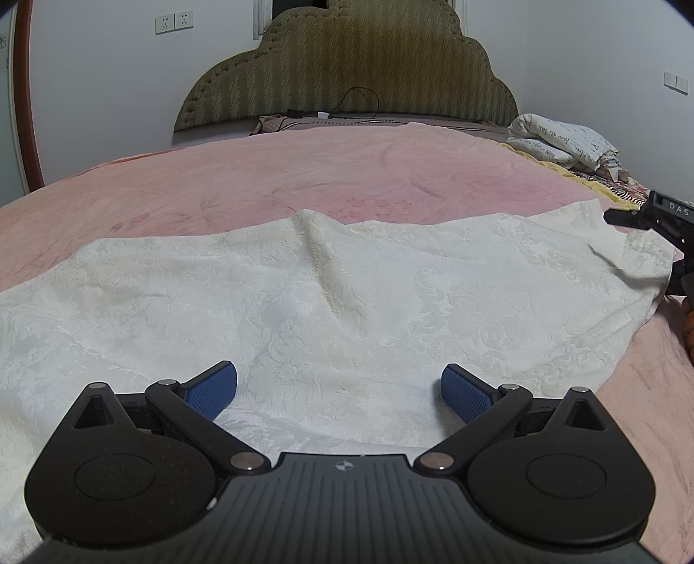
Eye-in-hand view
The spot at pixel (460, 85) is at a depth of 60.6 inches.
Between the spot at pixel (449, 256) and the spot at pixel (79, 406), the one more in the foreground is the spot at pixel (79, 406).
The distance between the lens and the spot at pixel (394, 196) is 13.4 inches.
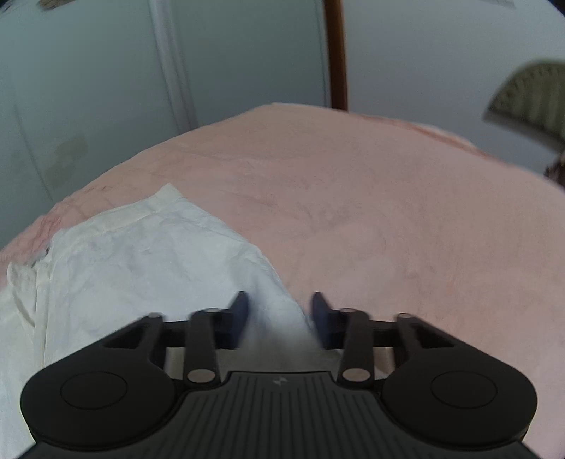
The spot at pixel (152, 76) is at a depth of 24.6 inches.
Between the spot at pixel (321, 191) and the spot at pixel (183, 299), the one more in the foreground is the spot at pixel (183, 299).
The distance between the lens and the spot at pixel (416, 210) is 7.9 inches.
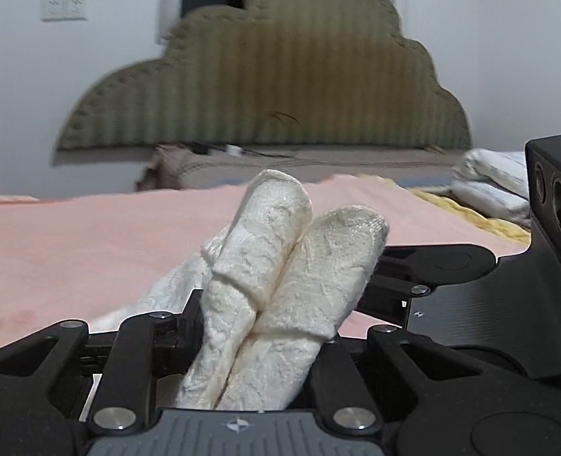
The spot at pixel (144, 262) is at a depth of 19.9 inches.
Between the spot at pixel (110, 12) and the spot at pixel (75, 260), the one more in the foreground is the spot at pixel (75, 260).
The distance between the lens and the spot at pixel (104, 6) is 48.8 inches.
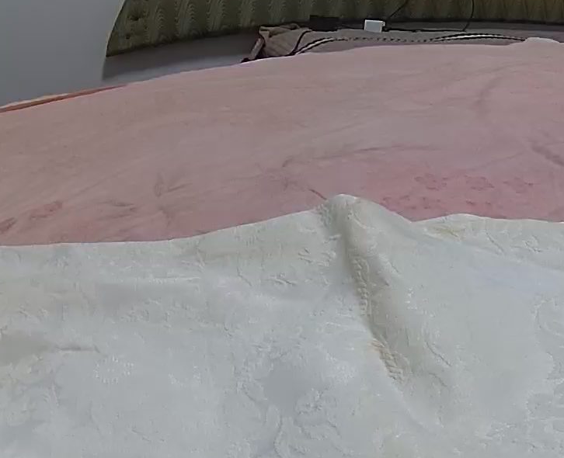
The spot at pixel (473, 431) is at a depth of 5.8 inches.
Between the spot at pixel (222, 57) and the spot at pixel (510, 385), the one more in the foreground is the spot at pixel (510, 385).
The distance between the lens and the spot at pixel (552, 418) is 5.8 inches.
